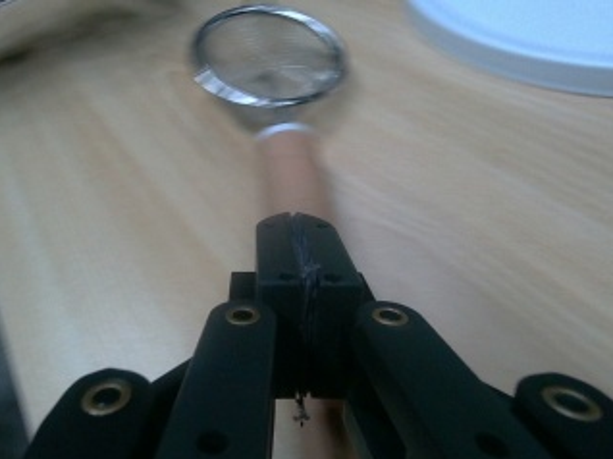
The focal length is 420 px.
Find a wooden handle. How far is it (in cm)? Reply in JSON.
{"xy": [297, 193], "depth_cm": 15.3}
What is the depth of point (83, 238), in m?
0.175
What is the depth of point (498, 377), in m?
0.112
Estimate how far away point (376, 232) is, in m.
0.147
